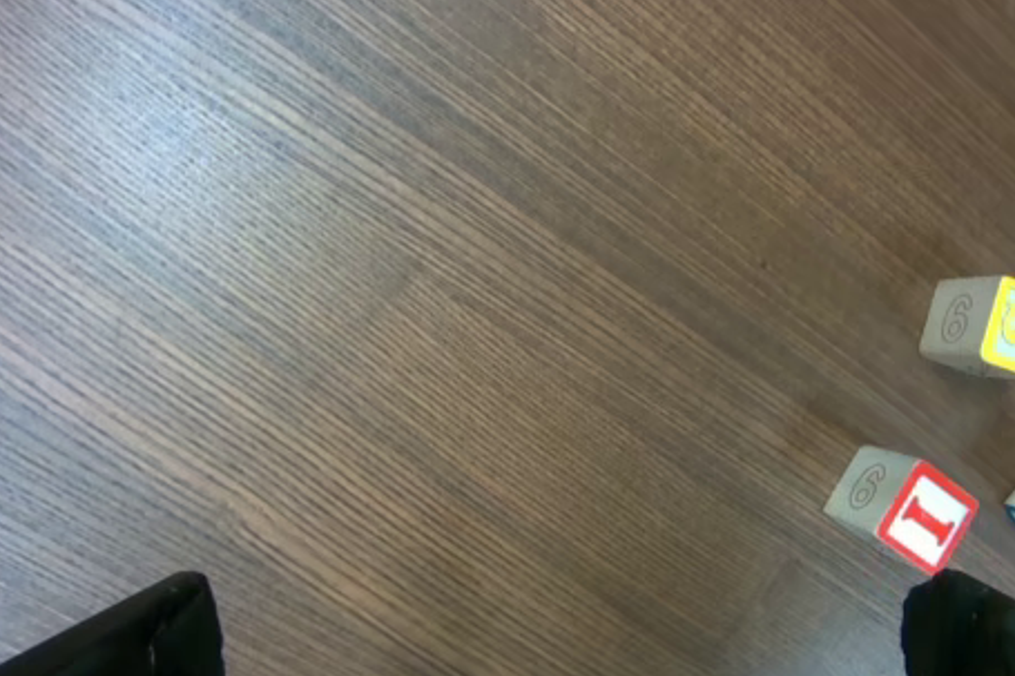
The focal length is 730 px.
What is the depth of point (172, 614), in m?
0.08
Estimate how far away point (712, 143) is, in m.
0.25
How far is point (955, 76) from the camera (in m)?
0.27
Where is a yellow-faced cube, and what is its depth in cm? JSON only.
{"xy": [991, 333], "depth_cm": 24.0}
